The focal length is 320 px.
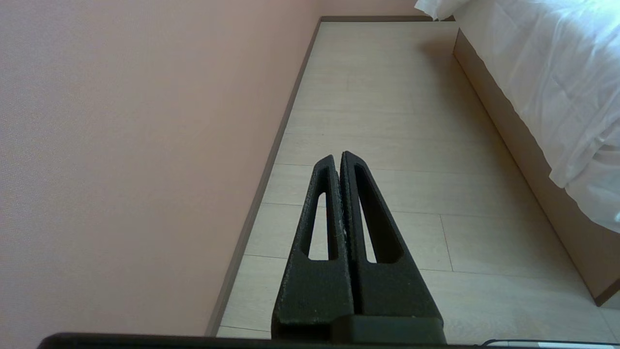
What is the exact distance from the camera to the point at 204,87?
0.597 metres

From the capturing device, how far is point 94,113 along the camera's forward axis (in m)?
0.340

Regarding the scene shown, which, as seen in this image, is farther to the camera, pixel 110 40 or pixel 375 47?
pixel 375 47

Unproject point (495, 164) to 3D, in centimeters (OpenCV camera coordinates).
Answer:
(64.1, -5.3, 109.0)

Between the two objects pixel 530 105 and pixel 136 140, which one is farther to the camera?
pixel 530 105

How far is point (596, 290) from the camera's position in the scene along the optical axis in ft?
2.343

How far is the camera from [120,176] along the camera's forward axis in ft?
1.266

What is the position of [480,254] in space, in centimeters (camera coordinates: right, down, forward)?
(44.6, 20.0, 82.8)

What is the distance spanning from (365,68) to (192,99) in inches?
52.85

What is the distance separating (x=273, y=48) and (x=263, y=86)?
179mm

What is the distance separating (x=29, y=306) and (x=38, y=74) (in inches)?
8.19

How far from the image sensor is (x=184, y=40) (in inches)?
20.46

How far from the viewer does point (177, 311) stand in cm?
54.2

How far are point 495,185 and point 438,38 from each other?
1.363 meters

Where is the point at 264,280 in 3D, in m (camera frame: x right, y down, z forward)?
(-0.120, 0.258, 0.798)

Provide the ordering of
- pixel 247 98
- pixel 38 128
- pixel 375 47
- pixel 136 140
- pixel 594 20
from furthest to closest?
pixel 375 47, pixel 247 98, pixel 594 20, pixel 136 140, pixel 38 128

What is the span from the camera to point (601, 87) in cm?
50.1

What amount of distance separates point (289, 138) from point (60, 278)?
98.5 centimetres

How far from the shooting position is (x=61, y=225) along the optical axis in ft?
1.007

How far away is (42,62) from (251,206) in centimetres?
67.7

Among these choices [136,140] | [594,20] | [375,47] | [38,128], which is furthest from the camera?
[375,47]

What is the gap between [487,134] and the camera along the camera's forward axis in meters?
1.216

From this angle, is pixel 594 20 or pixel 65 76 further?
pixel 594 20
